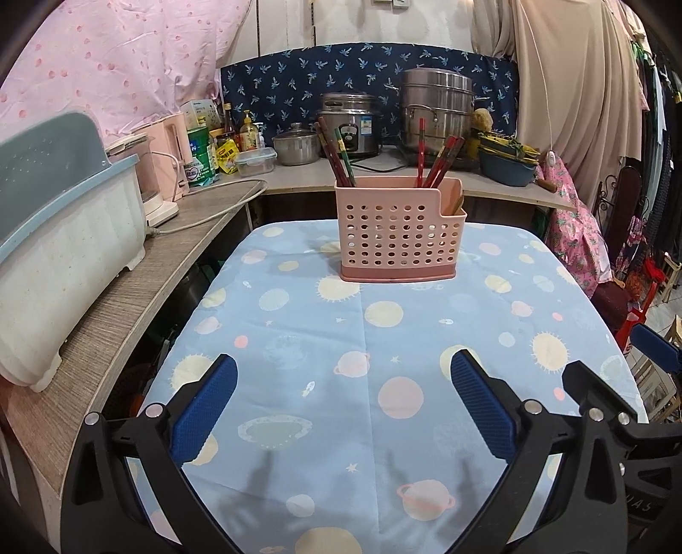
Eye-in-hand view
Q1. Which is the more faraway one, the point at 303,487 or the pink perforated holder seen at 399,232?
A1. pink perforated holder seen at 399,232

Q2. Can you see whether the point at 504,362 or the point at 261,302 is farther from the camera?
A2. point at 261,302

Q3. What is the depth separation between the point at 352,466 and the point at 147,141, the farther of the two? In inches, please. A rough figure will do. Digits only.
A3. 10

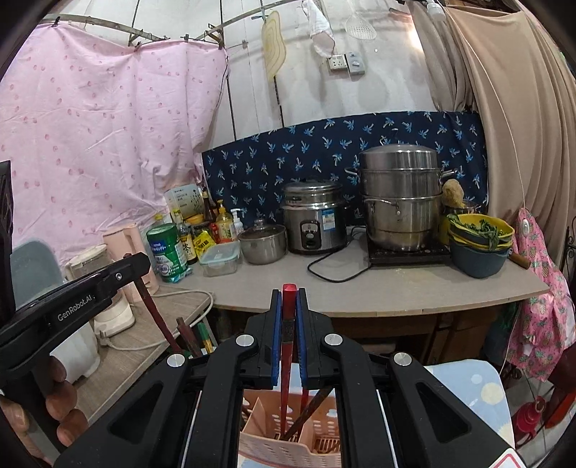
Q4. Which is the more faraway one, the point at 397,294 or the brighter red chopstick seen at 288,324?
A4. point at 397,294

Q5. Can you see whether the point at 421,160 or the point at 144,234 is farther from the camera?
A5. point at 144,234

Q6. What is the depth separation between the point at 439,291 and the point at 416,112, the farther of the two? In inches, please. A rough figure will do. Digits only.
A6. 10

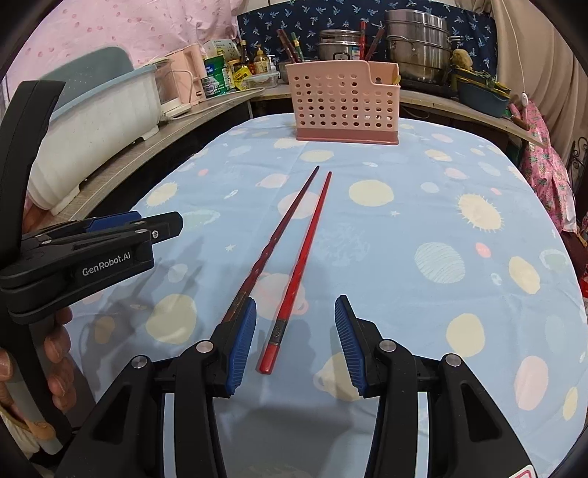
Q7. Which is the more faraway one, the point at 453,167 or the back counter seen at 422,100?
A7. back counter seen at 422,100

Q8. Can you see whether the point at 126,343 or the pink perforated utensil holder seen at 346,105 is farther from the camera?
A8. pink perforated utensil holder seen at 346,105

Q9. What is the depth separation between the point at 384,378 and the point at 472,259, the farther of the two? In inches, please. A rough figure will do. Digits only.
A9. 4

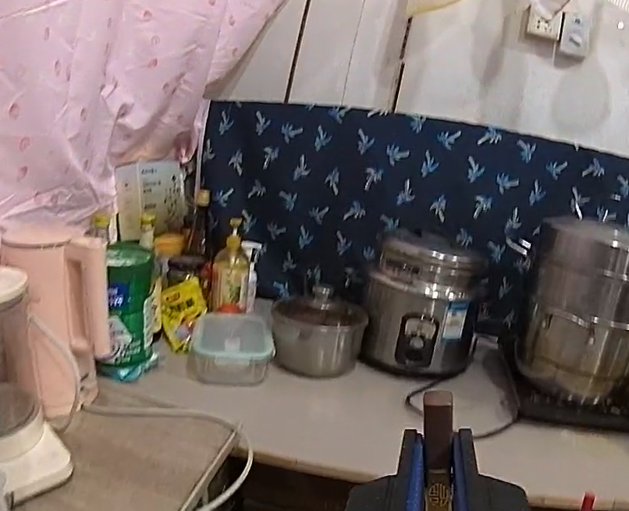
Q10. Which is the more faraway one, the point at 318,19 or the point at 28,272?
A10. point at 318,19

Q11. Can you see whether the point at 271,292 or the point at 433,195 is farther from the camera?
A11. point at 271,292

